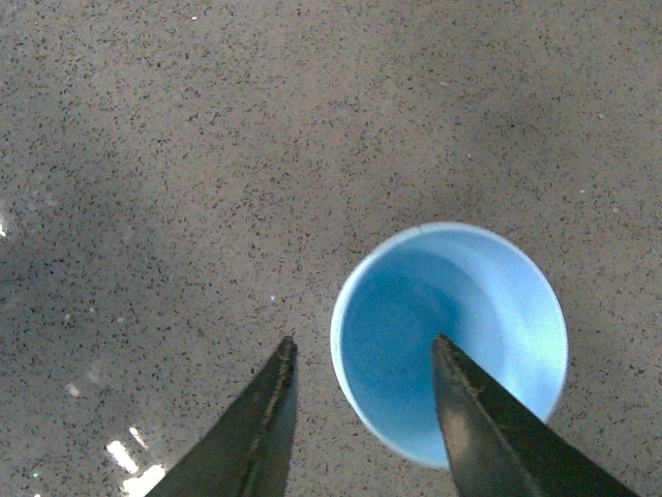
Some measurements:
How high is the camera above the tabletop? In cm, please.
~22.8 cm
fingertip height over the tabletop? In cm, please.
~12.6 cm
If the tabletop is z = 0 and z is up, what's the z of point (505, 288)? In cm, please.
~7.4 cm
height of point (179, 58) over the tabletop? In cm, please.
~0.0 cm
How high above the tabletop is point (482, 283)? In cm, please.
~6.3 cm
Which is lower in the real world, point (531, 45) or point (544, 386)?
point (531, 45)
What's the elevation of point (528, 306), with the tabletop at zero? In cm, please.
~8.1 cm
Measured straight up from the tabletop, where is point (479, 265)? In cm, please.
~6.9 cm
